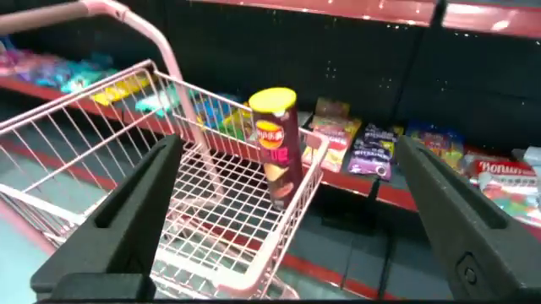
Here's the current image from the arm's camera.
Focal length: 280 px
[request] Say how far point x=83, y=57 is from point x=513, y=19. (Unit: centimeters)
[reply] 152.8 centimeters
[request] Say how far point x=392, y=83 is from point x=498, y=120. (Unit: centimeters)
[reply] 30.4 centimeters
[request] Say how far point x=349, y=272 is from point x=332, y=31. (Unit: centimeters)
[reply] 77.1 centimeters
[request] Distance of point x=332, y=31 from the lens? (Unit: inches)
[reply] 31.3 inches
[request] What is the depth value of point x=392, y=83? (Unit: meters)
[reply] 0.818 meters
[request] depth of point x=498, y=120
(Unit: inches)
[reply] 30.5 inches
